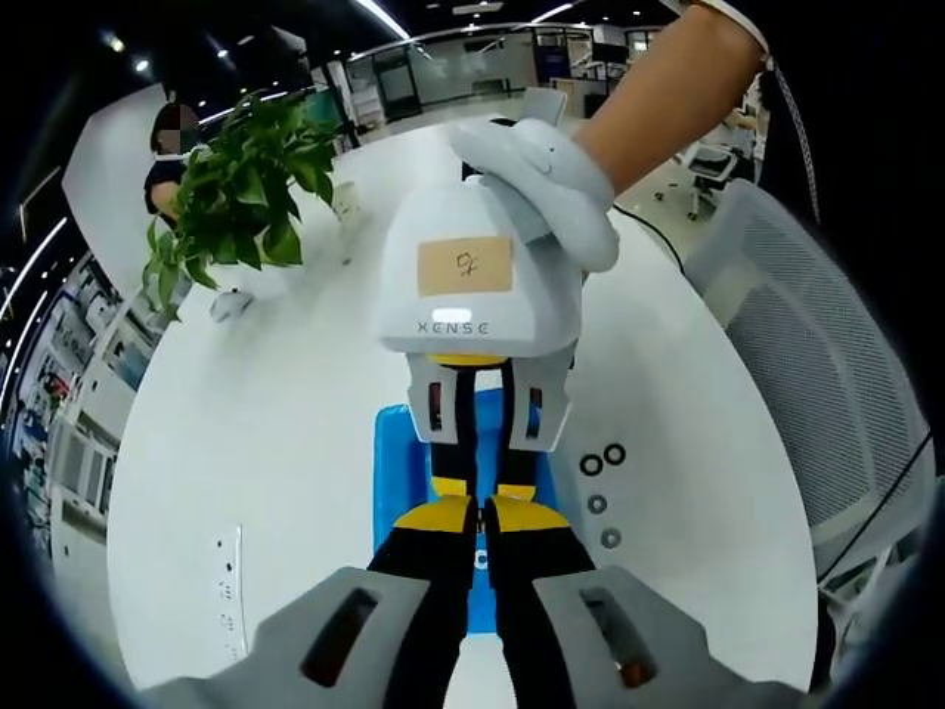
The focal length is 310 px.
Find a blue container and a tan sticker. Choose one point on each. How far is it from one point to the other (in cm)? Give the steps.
Blue container: at (402, 458), depth ≈ 24.3 cm
Tan sticker: at (474, 265), depth ≈ 7.9 cm
Difference in the image plane ≈ 12.5 cm
Depth difference = 24.3 − 7.9 = 16.4 cm
Straight-line distance = √(difference in the image plane² + depth difference²) = √(12.5² + 16.4²) = 20.6 cm
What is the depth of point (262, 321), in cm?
43.8
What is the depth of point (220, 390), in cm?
35.9
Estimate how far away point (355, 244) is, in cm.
51.8
